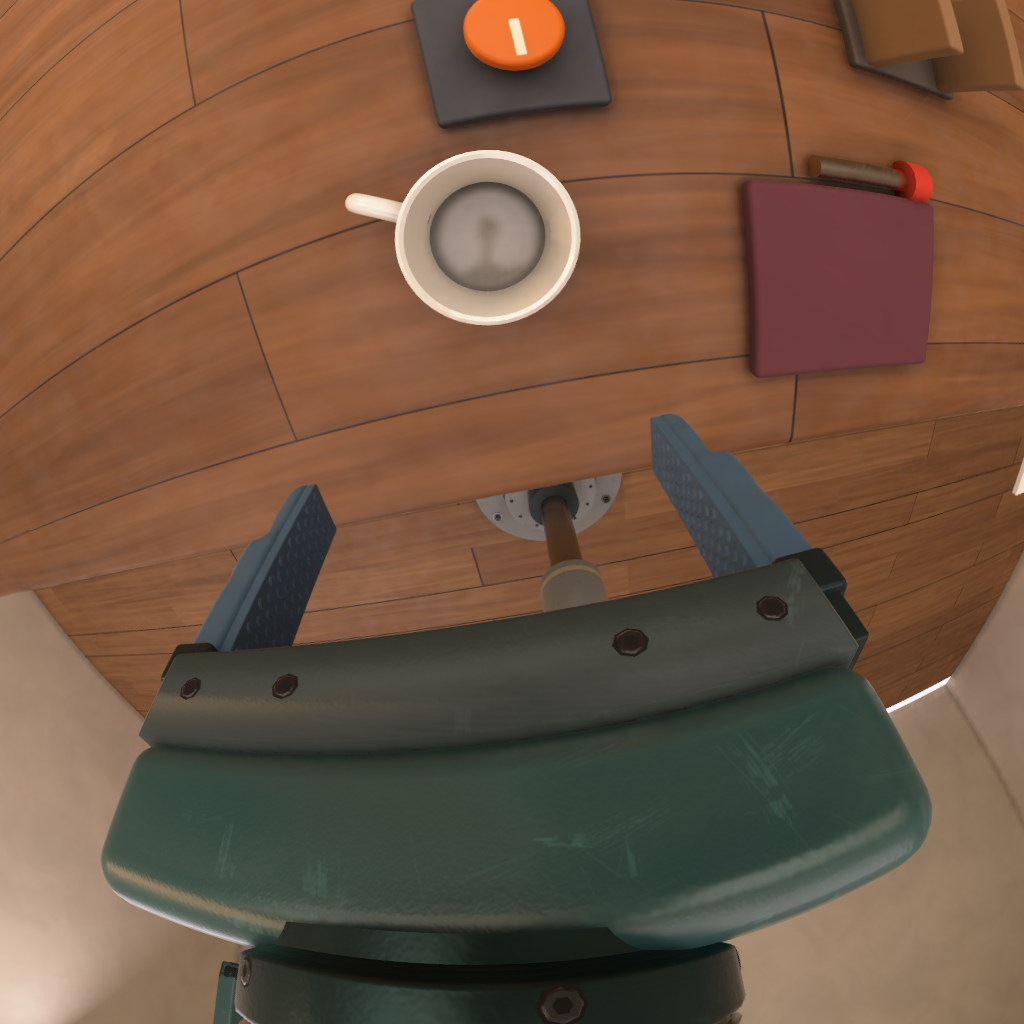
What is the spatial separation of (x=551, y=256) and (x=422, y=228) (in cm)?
7.6

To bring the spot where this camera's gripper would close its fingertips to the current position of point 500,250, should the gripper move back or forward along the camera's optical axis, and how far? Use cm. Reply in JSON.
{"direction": "forward", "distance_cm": 12.0}

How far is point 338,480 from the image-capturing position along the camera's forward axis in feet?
1.200

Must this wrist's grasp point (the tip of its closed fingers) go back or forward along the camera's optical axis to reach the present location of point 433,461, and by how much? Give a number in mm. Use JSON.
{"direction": "forward", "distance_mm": 209}

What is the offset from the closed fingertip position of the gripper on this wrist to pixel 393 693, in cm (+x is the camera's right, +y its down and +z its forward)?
(-0.6, 3.6, -9.3)

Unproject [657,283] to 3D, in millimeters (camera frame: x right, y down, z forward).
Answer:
(101, -158, 292)

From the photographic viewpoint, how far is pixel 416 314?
29.8cm

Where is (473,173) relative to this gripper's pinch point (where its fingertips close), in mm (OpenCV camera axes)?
(-11, -170, 57)

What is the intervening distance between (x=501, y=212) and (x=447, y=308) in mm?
106

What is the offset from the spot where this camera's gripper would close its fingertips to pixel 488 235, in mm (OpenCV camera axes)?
(-6, -164, 114)

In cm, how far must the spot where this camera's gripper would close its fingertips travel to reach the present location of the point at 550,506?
88.1

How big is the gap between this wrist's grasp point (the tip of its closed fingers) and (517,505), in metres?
0.987

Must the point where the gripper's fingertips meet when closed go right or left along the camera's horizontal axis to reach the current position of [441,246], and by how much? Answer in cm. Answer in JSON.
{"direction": "left", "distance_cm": 3.6}

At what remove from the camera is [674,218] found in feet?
0.871

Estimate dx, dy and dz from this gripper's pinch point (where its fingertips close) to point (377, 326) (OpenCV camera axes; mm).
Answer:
(-83, -116, 149)

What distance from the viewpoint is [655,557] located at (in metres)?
1.400

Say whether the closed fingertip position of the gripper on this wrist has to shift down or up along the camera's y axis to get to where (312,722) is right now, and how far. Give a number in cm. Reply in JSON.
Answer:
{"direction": "down", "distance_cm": 4.0}

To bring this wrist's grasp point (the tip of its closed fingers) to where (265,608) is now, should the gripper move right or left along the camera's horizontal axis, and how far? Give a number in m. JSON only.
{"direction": "left", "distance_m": 0.053}

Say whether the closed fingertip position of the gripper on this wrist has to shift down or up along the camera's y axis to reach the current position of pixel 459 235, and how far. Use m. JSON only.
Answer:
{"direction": "up", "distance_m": 0.164}
